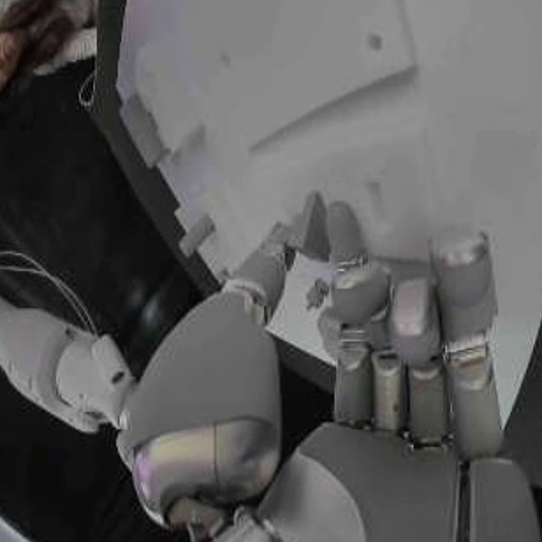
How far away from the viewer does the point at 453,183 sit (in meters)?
0.073

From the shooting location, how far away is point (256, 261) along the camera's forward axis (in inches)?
4.09

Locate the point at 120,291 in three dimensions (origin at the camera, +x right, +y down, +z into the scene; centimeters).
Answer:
(-55.8, 5.0, 81.7)

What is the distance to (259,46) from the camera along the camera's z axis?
0.095 m

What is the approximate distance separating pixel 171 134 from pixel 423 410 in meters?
0.229

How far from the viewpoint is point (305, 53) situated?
0.082 metres

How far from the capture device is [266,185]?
0.157 meters

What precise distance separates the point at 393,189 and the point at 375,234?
24 millimetres

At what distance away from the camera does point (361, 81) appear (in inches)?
2.86

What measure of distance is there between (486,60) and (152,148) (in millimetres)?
257

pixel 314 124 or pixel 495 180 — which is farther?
pixel 314 124

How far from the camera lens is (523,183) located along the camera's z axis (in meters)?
0.050

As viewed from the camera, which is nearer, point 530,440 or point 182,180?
point 530,440

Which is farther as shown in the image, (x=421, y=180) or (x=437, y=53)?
(x=421, y=180)

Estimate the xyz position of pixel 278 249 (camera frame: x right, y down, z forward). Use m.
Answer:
(0.004, -0.008, 0.112)

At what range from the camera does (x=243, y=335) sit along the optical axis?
73 millimetres

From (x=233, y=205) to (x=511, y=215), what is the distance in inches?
7.63

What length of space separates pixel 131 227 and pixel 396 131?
2.988 feet

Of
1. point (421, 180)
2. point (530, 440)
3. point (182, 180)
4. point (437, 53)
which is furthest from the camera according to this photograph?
point (182, 180)

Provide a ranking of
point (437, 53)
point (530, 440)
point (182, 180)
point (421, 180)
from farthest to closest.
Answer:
point (182, 180) > point (530, 440) > point (421, 180) > point (437, 53)

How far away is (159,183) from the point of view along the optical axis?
0.353 m

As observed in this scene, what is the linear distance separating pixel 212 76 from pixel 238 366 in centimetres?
13.6

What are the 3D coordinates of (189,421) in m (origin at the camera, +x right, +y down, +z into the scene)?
(-0.022, 0.030, 0.056)
